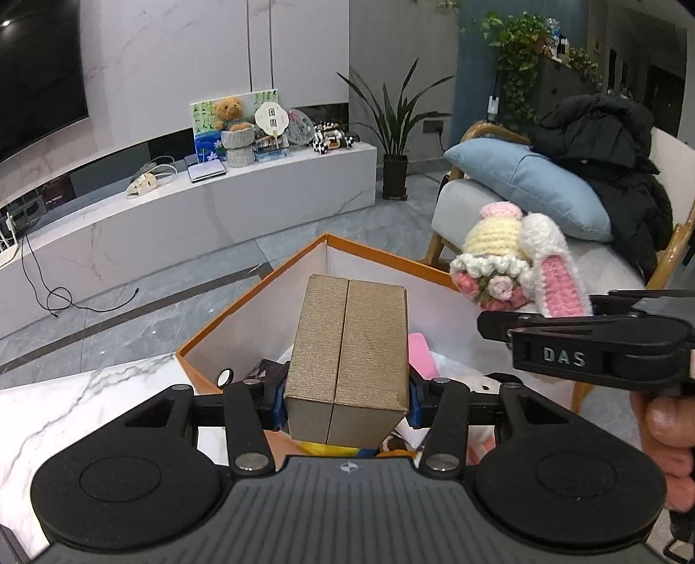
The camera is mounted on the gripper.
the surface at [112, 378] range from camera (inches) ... 13
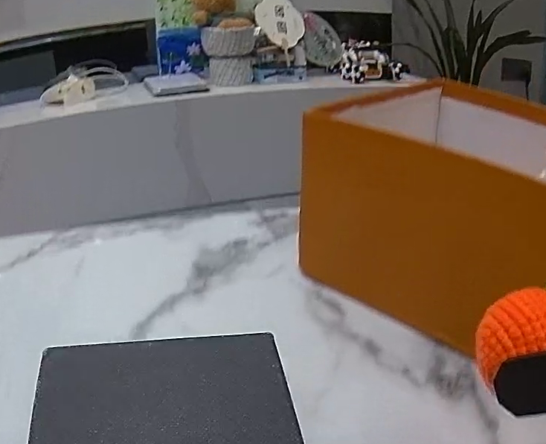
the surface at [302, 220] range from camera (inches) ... 15
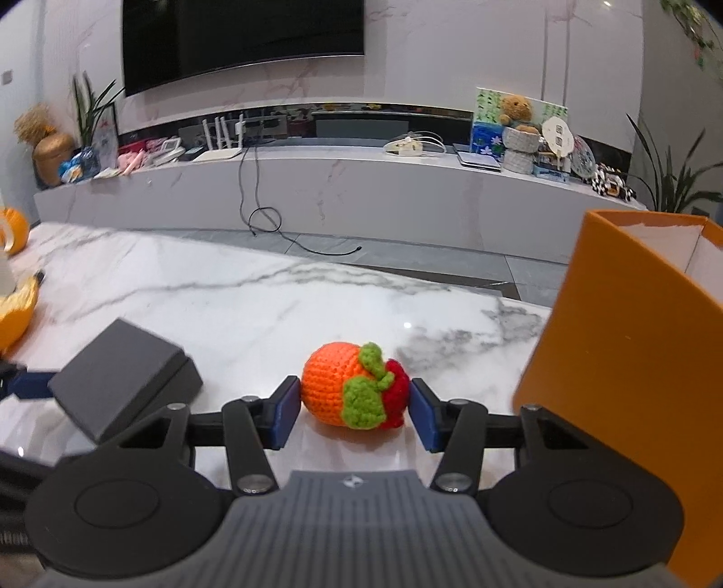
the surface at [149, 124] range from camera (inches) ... 53
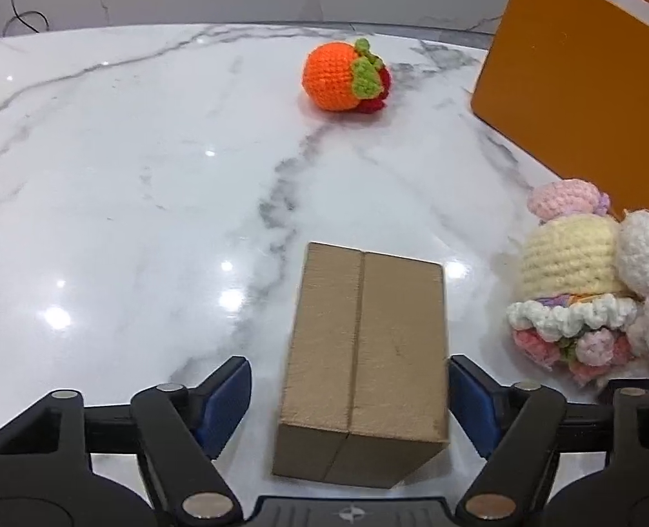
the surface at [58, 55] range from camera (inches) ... 12
